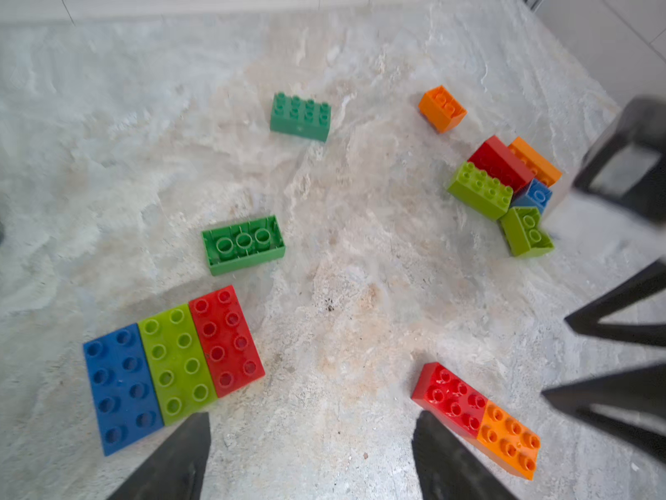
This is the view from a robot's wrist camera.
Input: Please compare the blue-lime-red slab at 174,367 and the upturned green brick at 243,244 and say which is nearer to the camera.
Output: blue-lime-red slab
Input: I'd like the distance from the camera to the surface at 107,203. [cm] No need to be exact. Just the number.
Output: 23
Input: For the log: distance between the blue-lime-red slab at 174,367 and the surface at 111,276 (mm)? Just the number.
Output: 102
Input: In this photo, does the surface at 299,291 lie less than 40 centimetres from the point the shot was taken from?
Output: Yes.
